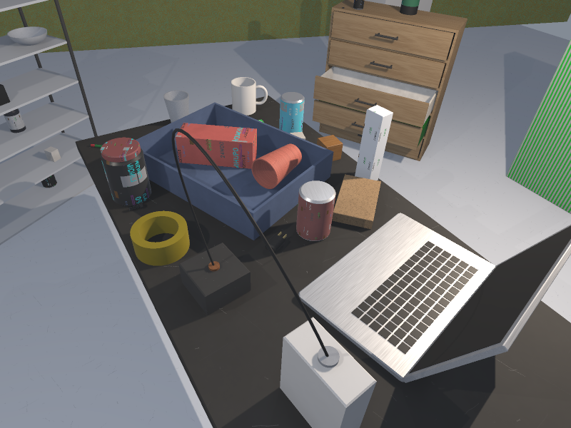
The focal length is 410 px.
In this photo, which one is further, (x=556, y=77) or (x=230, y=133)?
(x=556, y=77)

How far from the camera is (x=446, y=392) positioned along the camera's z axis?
25.09 inches

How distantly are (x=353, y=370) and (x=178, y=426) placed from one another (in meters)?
0.974

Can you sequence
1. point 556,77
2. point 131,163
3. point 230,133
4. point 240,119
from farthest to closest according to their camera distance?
point 556,77 → point 240,119 → point 230,133 → point 131,163

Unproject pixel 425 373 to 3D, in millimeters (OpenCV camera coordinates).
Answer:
(200, 228, 594)

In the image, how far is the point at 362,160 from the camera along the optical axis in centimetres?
101.6

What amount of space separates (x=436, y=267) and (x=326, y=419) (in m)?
0.408

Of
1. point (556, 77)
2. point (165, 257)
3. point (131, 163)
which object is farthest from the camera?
point (556, 77)

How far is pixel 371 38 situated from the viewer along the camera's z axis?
7.102ft

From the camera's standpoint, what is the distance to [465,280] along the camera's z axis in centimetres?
79.4

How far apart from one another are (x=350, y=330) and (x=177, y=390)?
88.2 centimetres

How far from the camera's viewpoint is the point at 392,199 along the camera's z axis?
0.997m

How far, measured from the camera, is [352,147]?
99.80 inches

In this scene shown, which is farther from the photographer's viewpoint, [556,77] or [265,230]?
[556,77]

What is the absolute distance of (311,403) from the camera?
55.3 cm

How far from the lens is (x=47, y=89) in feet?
5.872

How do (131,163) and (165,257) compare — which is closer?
(165,257)

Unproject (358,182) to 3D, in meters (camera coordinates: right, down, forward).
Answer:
(0.177, -0.077, 1.002)

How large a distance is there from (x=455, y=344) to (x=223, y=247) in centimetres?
42.0

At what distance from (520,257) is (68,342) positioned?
4.724 ft

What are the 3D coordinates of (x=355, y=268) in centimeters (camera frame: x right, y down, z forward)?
(13.7, 10.6, 80.7)

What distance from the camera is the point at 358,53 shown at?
2.242m

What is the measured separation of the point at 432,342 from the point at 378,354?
0.098 metres
